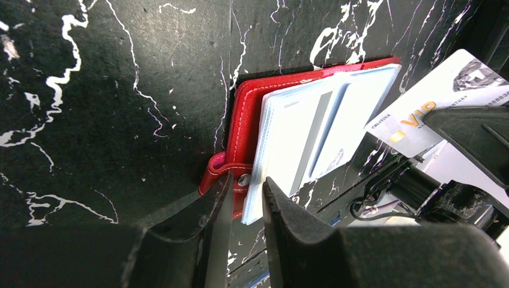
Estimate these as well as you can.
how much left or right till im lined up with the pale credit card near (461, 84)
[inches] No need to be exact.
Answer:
6 in right, more or less.
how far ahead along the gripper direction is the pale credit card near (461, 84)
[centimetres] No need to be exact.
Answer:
Something like 7 cm.
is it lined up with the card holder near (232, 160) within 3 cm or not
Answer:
Yes
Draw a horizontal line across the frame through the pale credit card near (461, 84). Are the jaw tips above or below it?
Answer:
In the frame, the jaw tips are below the pale credit card near (461, 84).
